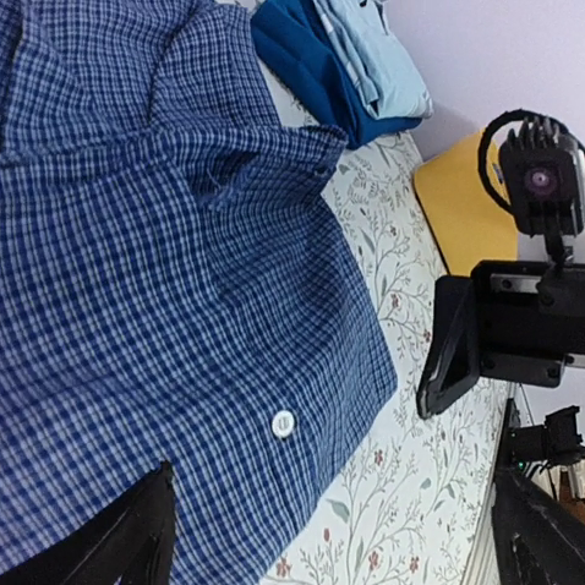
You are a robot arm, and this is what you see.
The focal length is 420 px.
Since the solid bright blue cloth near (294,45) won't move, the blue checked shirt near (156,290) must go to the right in the image to meet it.
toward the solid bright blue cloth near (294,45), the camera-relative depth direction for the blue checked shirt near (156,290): farther
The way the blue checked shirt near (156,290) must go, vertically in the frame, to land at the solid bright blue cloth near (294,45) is up.
